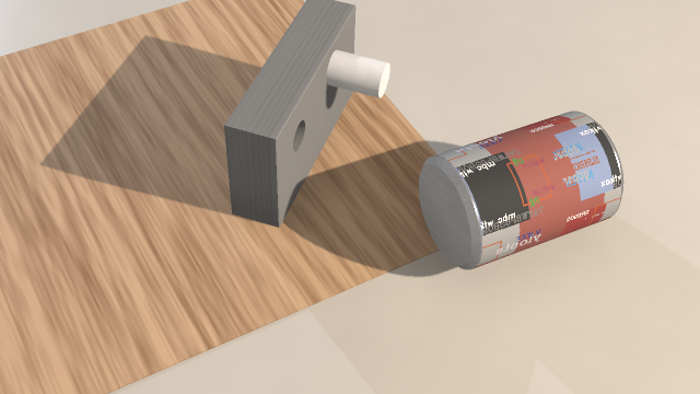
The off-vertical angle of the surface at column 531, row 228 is 11 degrees.
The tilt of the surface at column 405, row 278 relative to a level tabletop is 0 degrees.
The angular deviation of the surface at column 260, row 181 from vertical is 0 degrees.
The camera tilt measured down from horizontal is 47 degrees.
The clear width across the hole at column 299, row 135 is 21 mm.
